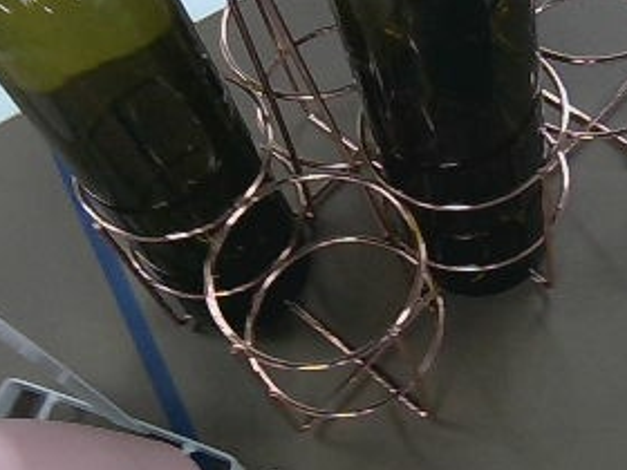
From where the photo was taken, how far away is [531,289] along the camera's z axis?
1.644 feet

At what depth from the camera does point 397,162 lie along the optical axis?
414 mm

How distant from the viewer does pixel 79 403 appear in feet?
1.71

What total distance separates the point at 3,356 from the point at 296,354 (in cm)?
15.3

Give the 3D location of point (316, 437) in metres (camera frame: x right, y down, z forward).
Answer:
(0.002, 0.096, 0.490)

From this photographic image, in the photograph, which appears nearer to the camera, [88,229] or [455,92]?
[455,92]

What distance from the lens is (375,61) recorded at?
36.4cm

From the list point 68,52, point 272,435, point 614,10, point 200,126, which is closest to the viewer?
point 68,52

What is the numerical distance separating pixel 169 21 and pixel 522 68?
128 millimetres

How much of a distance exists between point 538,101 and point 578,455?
164 millimetres

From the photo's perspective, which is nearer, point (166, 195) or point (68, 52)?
point (68, 52)

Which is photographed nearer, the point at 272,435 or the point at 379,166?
the point at 379,166

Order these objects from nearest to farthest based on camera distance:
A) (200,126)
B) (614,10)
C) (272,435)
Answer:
(200,126) < (272,435) < (614,10)

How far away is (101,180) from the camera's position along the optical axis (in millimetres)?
418

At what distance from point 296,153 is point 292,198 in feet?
0.10

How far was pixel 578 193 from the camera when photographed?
519 mm

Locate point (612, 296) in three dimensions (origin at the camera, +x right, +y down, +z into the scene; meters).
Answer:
(0.144, 0.029, 0.490)

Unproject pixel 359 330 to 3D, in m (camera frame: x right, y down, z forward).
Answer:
(0.023, 0.047, 0.510)

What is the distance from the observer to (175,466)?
0.41 m

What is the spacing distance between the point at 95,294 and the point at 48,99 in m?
0.19

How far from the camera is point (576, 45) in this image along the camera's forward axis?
56.1cm

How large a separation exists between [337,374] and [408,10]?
217 millimetres

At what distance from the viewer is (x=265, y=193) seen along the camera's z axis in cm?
45.7
